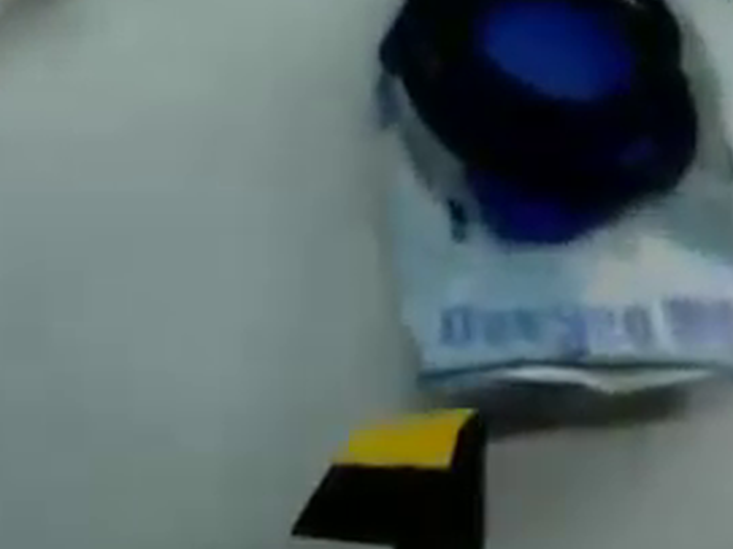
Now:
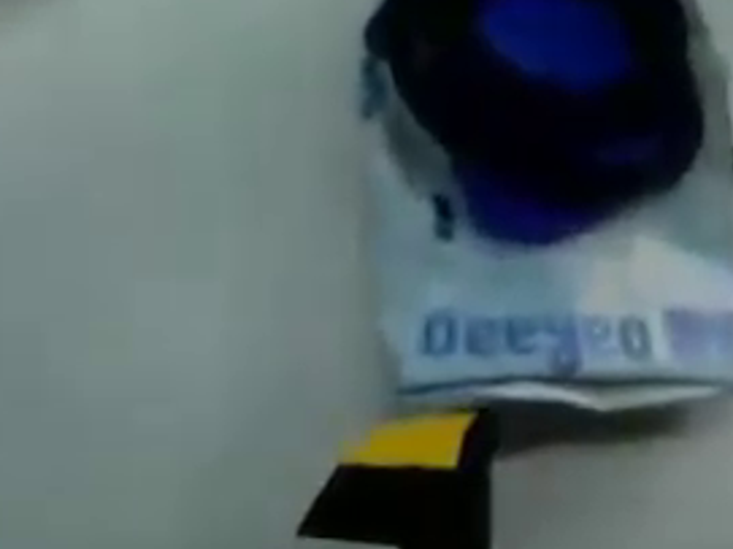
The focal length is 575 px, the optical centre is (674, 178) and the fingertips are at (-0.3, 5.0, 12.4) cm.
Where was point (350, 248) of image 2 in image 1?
[368, 249]
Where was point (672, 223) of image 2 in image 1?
[672, 221]
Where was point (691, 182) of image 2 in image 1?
[689, 182]
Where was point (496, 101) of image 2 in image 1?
[504, 111]
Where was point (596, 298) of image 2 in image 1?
[601, 291]
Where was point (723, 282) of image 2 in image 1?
[722, 274]
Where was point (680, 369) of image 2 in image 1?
[682, 354]
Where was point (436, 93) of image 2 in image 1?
[445, 105]
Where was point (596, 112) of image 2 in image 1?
[597, 119]
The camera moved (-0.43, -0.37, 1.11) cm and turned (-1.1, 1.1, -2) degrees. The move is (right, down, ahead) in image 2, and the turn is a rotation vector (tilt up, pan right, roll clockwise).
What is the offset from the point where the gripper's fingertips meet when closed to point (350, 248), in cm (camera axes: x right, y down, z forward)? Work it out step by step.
Same point in image 1: (368, 249)
Lens distortion: too large to triangulate
Estimated depth ≈ 13.7 cm
Right of the camera ≈ -8.8 cm
Down from the camera ≈ 1.9 cm
From the fingertips = (right, down, depth) − fingertips = (-8.8, 1.9, 13.7) − (-0.3, 5.0, 12.4) = (-8.5, -3.1, 1.3) cm
Between the fingers? no
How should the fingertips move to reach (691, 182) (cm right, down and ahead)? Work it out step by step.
Same point in image 1: (689, 182)
Lens distortion: small
With the camera's turn undone = (689, 182) rotated by (1.1, -1.1, 2) degrees = (678, 171)
Shift in x = 678 − 691 = -13 px
Pixels from centre = 678 − 674 = 4 px
Depth = (focal length × move right − pixels from centre × move ahead) / shift = (575 × (-0.43) − 4 × 1.11) / (-13) = (-247.25 − 4.44) / (-13) = -251.69 / (-13) = 19.4 cm
Right of the camera = (x − centre x) × depth / focal length = (691 − 674) × 19.4 / 575 = 0.6 cm
Down from the camera = (y − centre y) × depth / focal length = (182 − 178) × 19.4 / 575 = 0.1 cm
From the fingertips = (right, down, depth) − fingertips = (0.6, 0.1, 19.4) − (-0.3, 5.0, 12.4) = (0.9, -4.9, 7.0) cm
Between the fingers? no
